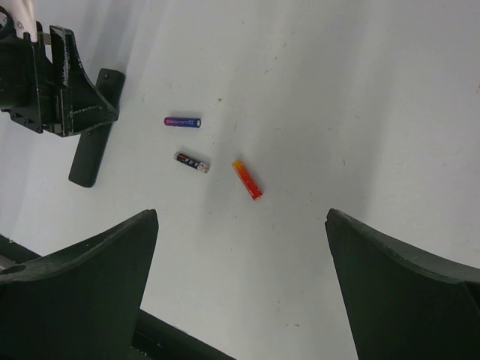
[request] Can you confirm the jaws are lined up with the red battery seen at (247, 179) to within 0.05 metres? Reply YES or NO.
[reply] NO
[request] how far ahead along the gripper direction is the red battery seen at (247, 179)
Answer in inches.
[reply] 3.9
